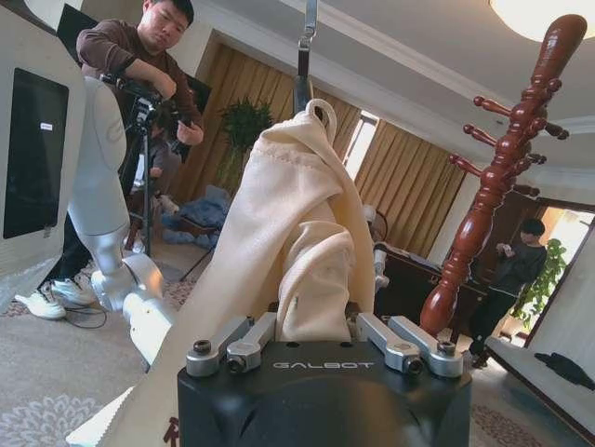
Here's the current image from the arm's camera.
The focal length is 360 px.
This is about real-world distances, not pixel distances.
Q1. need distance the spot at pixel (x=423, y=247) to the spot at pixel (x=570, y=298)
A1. 6.3 feet

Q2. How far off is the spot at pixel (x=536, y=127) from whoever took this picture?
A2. 2.9 feet

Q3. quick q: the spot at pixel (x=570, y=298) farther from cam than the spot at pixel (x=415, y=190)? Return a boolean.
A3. false

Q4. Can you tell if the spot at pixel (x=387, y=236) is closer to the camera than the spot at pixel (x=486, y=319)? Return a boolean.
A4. false

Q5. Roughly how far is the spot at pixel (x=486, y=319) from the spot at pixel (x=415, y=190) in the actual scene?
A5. 7.2 feet

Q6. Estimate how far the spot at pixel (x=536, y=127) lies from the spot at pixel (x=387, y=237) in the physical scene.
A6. 15.0 feet

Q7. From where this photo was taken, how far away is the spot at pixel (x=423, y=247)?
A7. 17.8 feet

